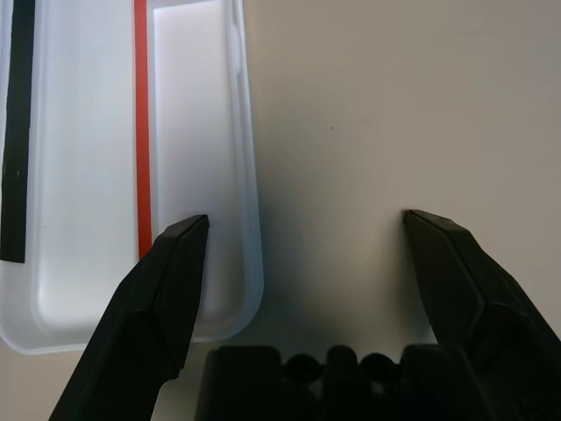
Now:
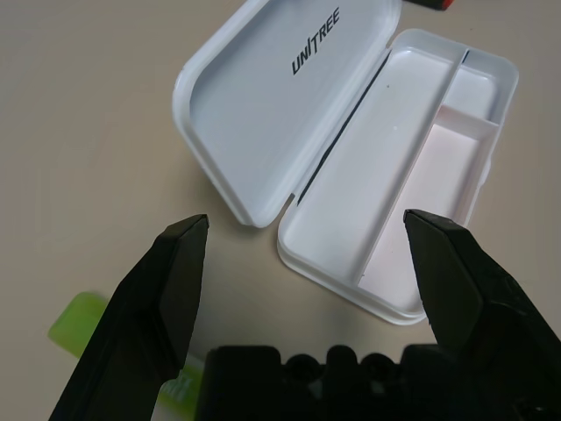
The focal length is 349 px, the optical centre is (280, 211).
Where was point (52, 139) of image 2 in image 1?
out of view
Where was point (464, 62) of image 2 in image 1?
out of view
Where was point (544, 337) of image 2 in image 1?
on the gripper
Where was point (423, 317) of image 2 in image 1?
hidden
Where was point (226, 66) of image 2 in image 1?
out of view
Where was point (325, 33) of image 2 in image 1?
out of view
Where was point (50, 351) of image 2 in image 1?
out of view
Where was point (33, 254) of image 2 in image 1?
out of view
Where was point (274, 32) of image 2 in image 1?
out of view
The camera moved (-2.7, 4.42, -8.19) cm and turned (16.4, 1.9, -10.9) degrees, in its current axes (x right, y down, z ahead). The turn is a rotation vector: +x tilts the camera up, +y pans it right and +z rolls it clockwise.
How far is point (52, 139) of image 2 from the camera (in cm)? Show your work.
Same point in image 1: out of view, so can't triangulate
Estimated depth ≈ 21.1 cm
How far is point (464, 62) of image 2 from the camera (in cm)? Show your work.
Same point in image 1: out of view, so can't triangulate
Estimated depth ≈ 25.0 cm
